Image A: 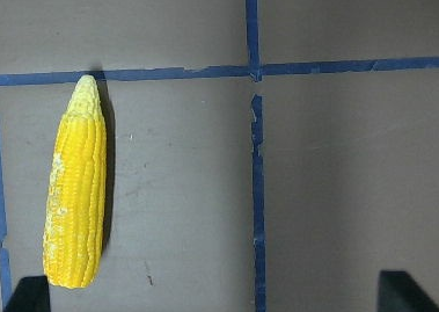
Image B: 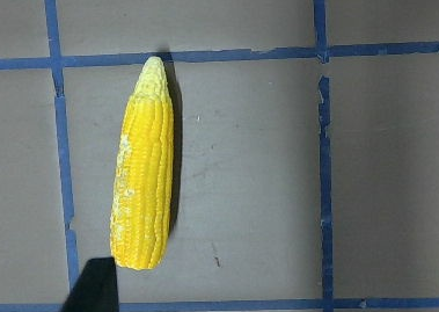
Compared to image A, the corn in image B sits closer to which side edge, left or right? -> right
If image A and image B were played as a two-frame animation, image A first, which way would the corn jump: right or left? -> right
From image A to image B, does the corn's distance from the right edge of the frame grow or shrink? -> shrink
